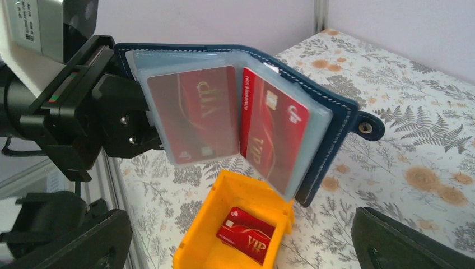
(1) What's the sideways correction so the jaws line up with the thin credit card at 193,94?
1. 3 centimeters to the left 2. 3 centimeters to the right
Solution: 1.
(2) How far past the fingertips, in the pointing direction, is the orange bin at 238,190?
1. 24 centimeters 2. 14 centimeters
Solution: 1.
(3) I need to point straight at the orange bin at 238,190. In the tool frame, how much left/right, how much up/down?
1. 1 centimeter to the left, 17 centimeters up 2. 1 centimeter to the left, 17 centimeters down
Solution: 2.
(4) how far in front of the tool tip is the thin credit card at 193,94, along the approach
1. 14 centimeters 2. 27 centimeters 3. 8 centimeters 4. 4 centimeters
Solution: 3.
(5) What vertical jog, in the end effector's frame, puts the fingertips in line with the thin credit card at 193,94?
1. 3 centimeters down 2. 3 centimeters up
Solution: 2.
